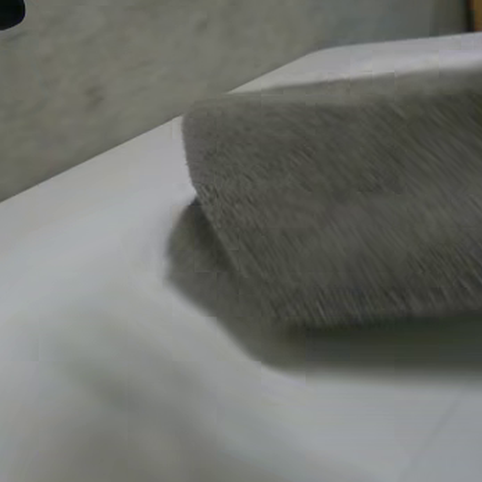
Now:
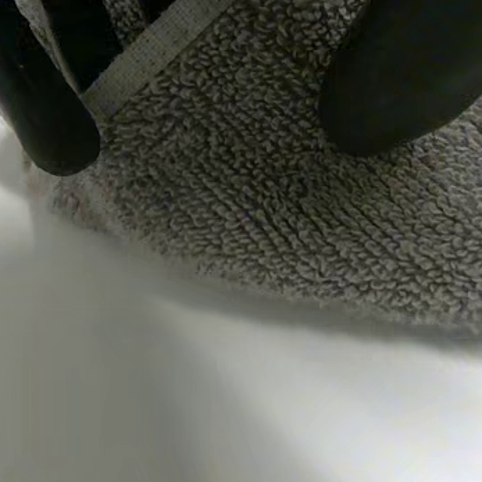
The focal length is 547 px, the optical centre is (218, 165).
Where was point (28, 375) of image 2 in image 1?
out of view
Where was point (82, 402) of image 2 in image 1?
out of view
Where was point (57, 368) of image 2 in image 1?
out of view
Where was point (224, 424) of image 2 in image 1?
out of view
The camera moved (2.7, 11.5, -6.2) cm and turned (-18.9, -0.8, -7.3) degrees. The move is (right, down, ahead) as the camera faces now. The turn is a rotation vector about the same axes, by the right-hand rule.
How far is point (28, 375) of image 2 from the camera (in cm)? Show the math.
Same point in image 1: out of view, so can't triangulate
Estimated depth ~ 23.0 cm
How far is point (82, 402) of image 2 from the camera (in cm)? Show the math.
Same point in image 1: out of view, so can't triangulate
Estimated depth ~ 22.0 cm
